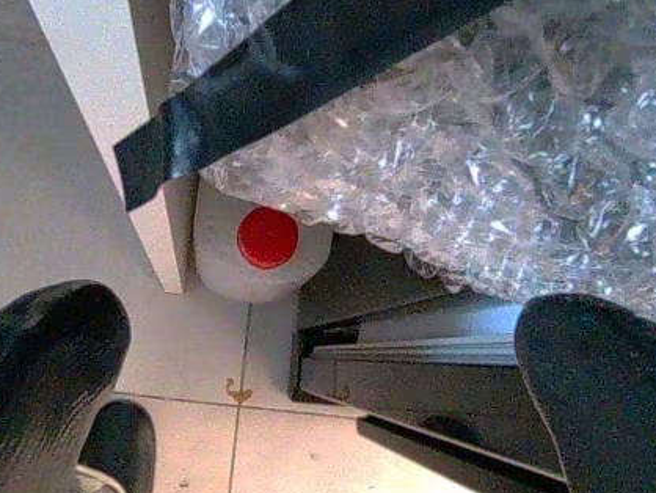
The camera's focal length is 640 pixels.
Straight-line distance, the red cap seen at x=267, y=239 to the spot at x=220, y=38: 36.4 centimeters.
For the spot at x=49, y=467 versus the red cap seen at x=267, y=239, closer to the camera is the spot at x=49, y=467.
From the spot at x=27, y=451 to the spot at x=102, y=379 it is 2.8 centimeters.
The photo places the spot at x=85, y=10 at a depth of 13.9 centimeters.
The camera sees the spot at x=220, y=38 at a depth of 10.5 centimeters.
Of the spot at x=47, y=251 and the spot at x=313, y=156, the one farther from the camera is the spot at x=47, y=251.
